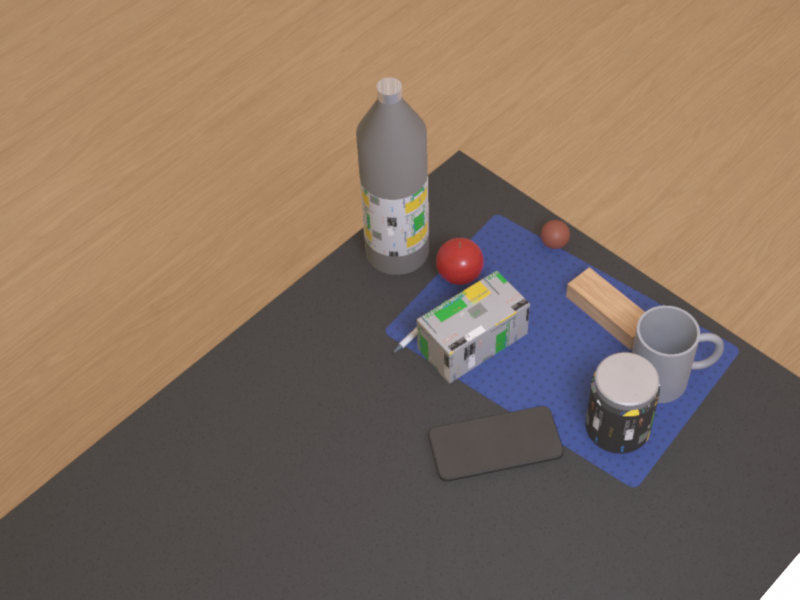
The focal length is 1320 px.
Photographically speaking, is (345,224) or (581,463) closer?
(581,463)

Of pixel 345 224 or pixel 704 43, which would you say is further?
pixel 704 43

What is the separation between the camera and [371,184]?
5.456 feet

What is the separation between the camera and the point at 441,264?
68.94 inches

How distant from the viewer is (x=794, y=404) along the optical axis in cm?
165.5

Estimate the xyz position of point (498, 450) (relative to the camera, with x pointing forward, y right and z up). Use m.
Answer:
(1.618, 0.121, -0.185)

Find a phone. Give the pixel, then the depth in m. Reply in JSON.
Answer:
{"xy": [495, 443], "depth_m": 1.624}

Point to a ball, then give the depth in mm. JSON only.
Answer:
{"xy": [555, 234], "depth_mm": 1784}

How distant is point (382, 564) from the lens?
1541 millimetres

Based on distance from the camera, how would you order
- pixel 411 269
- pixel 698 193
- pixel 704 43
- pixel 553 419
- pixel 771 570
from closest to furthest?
pixel 771 570, pixel 553 419, pixel 411 269, pixel 698 193, pixel 704 43

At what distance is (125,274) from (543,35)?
120.0 centimetres

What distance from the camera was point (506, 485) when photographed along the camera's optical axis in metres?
1.599

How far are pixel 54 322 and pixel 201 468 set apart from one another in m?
1.272

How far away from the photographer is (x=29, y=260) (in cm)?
289.3

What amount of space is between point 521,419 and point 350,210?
1.379m

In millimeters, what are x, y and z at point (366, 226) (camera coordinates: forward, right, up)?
(1750, -44, 98)

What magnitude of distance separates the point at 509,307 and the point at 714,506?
1.146 feet

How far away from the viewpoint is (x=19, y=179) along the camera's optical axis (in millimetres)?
3038

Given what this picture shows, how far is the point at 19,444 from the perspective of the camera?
2613 mm
